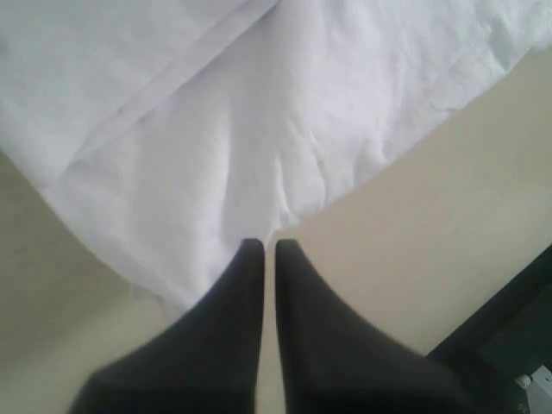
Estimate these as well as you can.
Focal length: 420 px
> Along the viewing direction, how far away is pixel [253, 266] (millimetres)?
That's 108 millimeters.
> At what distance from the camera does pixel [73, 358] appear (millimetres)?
About 195 millimeters.
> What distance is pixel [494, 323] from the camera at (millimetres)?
Estimated at 451 millimeters.
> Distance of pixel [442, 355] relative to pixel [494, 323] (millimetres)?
Around 135 millimeters, point to point.
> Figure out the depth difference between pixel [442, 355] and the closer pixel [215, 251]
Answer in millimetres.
Depth difference is 184 millimeters.
